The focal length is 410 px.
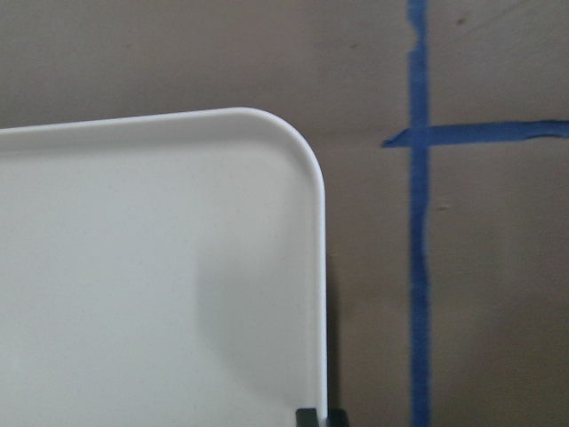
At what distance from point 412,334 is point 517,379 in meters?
0.052

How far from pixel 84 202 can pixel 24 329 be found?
76 millimetres

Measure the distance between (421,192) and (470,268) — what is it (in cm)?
4.5

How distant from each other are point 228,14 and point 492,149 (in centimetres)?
17.0

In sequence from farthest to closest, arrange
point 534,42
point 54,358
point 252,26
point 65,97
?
1. point 65,97
2. point 252,26
3. point 54,358
4. point 534,42

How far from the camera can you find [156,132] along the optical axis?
0.639 ft

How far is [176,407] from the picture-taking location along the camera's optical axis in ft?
0.644

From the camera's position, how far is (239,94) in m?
0.247

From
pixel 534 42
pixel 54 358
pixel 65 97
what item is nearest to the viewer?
pixel 534 42

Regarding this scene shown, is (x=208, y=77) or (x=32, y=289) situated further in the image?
(x=208, y=77)

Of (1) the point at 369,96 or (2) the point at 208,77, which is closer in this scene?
(1) the point at 369,96

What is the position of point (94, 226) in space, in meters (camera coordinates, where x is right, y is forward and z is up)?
(-0.098, 0.211, -0.007)

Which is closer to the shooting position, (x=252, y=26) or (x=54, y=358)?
(x=54, y=358)

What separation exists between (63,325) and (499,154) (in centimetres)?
23.6

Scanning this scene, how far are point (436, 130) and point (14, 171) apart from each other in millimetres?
227

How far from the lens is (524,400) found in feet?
0.652

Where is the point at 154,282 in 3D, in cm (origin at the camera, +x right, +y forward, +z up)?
(-6.5, 20.3, -3.5)

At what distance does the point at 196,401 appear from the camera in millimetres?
194

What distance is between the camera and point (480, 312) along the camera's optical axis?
0.671 ft

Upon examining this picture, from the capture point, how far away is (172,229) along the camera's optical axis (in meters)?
0.201

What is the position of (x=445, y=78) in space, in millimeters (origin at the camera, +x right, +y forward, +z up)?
(81, 207, 67)

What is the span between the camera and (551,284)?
7.64 inches

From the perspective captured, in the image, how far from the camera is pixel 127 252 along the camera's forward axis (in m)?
0.206
